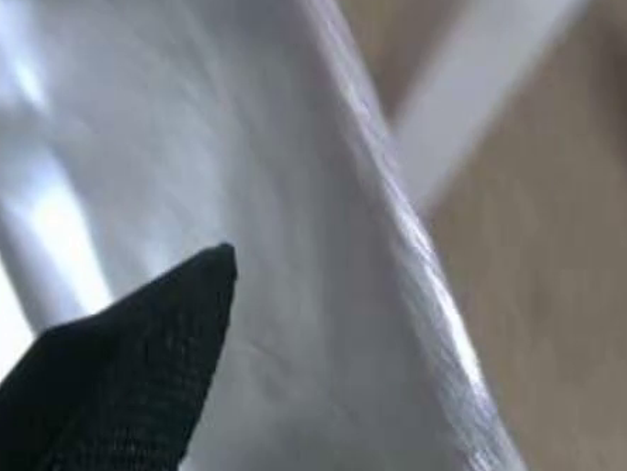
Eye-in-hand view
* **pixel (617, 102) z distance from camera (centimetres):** 69
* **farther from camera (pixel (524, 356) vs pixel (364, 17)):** pixel (364, 17)
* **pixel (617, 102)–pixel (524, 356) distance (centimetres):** 31
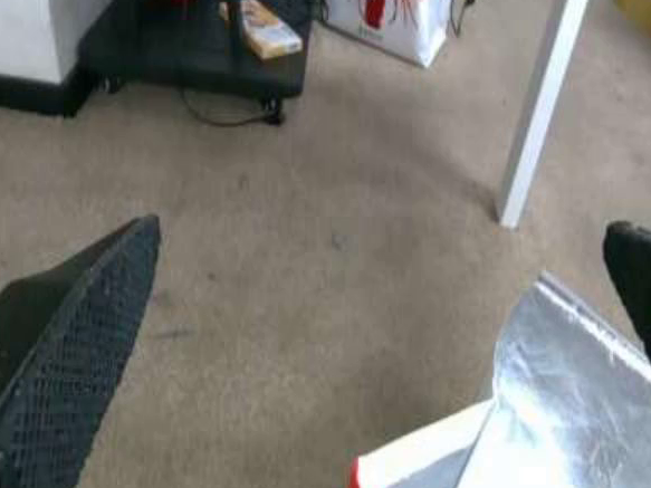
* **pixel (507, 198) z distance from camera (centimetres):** 91
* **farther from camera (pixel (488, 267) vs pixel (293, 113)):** pixel (293, 113)
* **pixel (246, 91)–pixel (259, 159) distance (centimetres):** 11
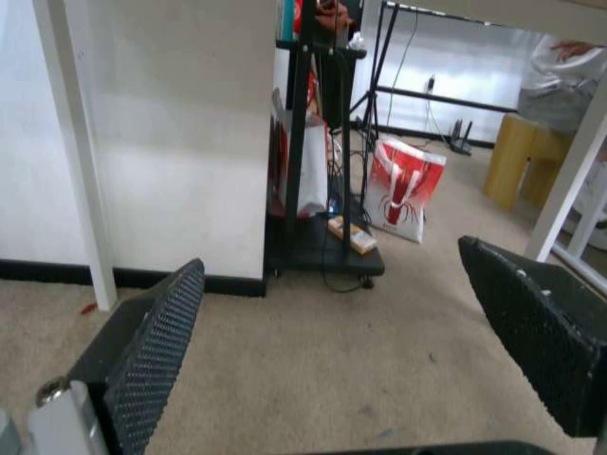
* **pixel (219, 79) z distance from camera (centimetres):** 74
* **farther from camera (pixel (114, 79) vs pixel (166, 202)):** pixel (166, 202)
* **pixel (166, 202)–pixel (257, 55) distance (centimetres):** 38
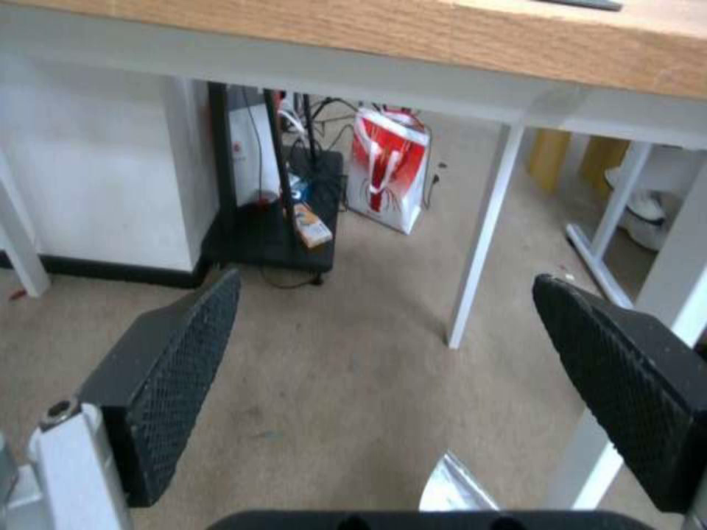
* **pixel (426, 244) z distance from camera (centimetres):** 142
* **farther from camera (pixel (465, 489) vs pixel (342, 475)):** pixel (342, 475)
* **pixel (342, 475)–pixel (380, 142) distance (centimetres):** 90
